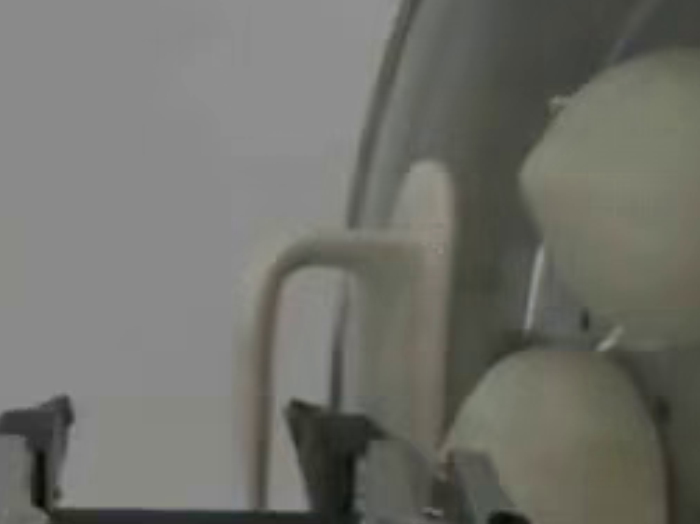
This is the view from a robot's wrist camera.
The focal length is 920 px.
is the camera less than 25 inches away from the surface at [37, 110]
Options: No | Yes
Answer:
Yes
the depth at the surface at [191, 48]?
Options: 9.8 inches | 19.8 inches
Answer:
19.8 inches
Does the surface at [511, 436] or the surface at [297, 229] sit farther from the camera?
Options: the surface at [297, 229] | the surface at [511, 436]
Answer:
the surface at [297, 229]
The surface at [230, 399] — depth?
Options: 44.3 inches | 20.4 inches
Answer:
20.4 inches
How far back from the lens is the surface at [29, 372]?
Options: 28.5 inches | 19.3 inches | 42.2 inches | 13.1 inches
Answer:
19.3 inches
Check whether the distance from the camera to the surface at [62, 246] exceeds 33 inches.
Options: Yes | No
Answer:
No
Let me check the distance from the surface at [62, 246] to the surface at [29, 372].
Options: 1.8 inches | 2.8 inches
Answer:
2.8 inches
